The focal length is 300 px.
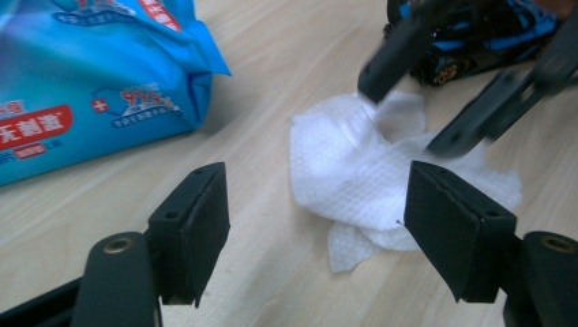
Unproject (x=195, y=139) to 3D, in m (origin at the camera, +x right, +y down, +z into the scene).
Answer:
(-0.059, -0.015, 0.185)

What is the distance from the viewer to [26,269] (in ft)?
0.48

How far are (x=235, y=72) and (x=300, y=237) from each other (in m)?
0.13

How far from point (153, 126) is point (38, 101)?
52mm

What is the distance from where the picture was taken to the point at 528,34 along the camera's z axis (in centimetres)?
20.7

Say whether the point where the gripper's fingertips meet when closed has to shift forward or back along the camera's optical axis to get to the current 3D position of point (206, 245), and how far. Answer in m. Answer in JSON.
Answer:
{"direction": "back", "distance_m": 0.037}

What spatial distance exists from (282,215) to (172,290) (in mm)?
101

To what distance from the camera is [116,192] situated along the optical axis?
0.546 ft

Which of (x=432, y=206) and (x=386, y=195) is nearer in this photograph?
(x=432, y=206)

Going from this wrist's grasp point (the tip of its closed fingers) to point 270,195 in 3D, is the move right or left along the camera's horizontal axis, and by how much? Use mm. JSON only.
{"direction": "left", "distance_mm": 20}

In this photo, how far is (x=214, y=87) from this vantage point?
0.21 m

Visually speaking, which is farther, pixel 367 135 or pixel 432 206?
pixel 367 135

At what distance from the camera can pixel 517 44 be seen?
205 mm

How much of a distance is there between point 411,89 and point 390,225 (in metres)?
0.11

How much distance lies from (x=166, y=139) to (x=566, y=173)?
0.25 meters

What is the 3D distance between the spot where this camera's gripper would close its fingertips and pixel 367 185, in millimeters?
47

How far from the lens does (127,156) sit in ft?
0.58

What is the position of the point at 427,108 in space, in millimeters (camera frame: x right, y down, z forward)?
(96, -39, 204)

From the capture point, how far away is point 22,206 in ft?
0.53

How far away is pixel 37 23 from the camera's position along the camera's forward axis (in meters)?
0.13

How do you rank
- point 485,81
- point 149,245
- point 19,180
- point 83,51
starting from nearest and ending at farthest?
point 149,245 → point 83,51 → point 19,180 → point 485,81

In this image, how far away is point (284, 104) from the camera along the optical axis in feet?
0.66

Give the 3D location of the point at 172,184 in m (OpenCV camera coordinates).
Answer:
(-0.067, 0.012, 0.170)

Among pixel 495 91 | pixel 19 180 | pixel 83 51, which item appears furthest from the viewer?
pixel 19 180

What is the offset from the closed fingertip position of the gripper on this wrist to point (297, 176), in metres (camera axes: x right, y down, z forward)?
(-0.005, 0.000, 0.049)

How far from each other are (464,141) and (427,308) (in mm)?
86

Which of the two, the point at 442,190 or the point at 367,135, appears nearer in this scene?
the point at 442,190
